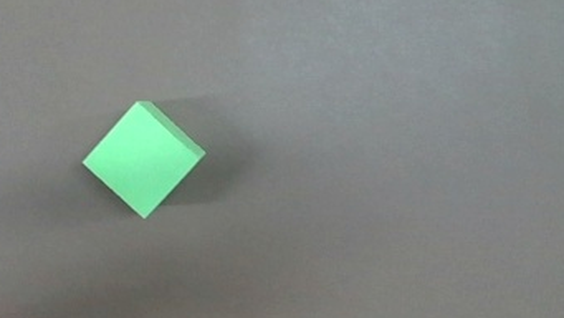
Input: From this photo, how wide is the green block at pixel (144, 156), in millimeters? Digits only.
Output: 60
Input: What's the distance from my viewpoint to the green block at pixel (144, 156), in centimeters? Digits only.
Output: 46.0
